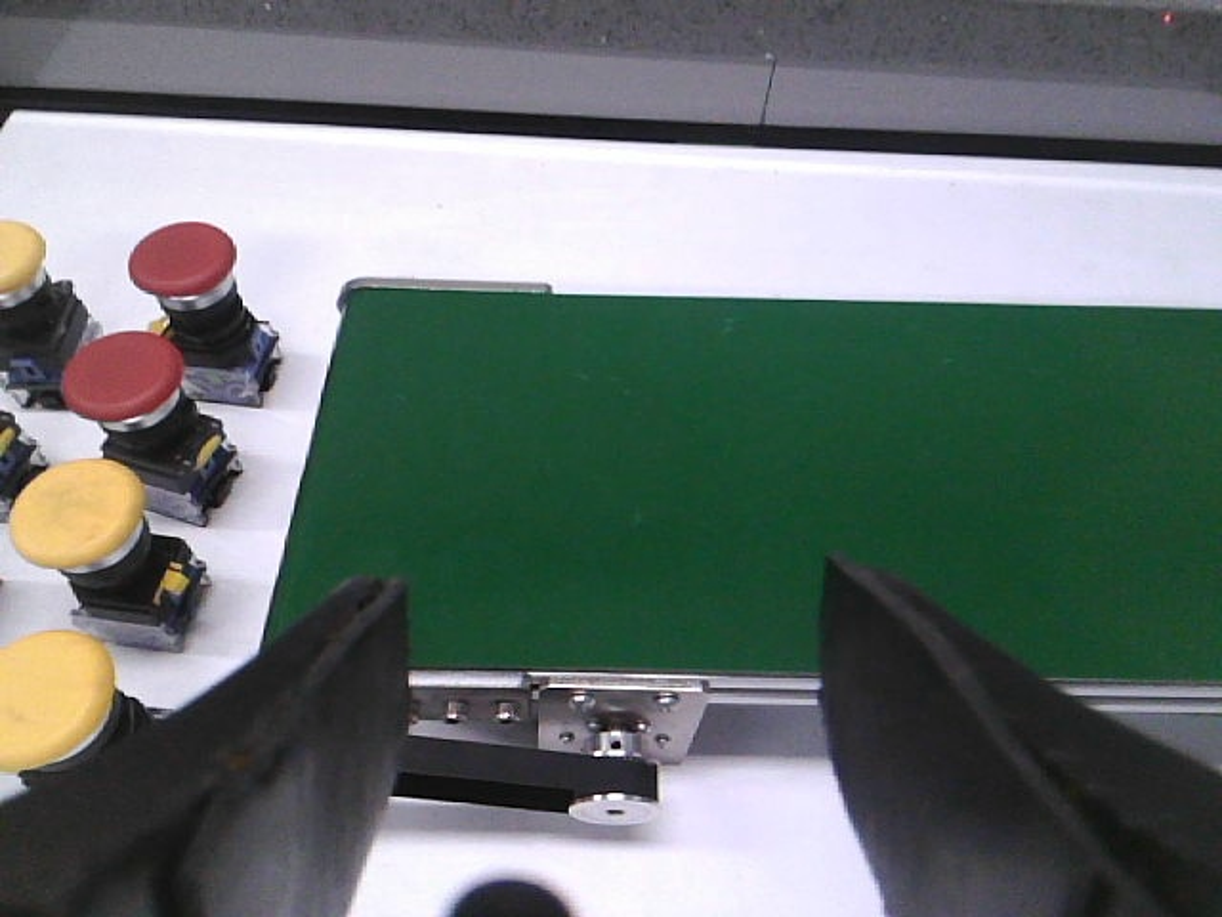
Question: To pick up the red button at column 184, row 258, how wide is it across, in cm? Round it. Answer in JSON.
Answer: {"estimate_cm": 4}

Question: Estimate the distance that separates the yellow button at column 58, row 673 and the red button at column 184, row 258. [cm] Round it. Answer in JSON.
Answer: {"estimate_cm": 16}

